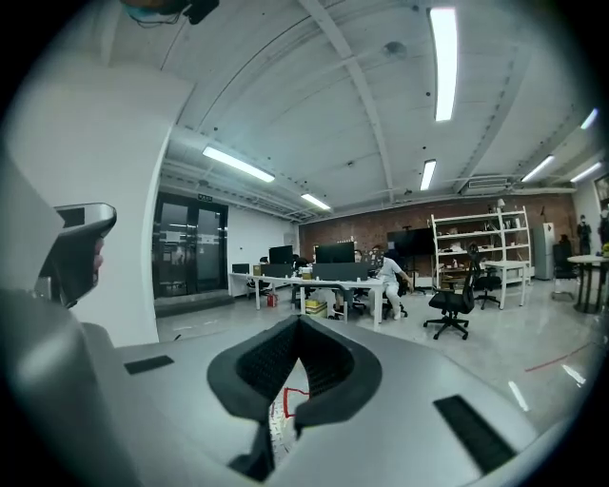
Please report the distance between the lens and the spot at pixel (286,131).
1681 millimeters
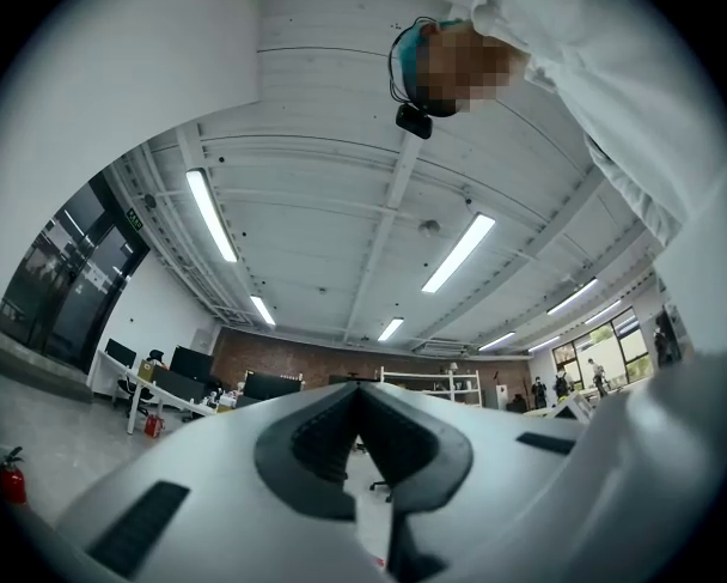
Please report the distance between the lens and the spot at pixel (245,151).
1233 millimeters
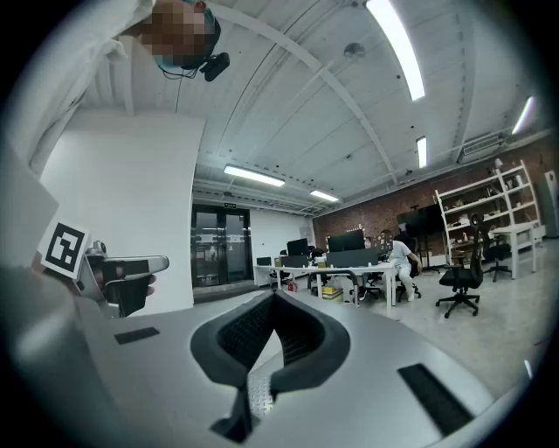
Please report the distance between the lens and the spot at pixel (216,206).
3721 millimeters
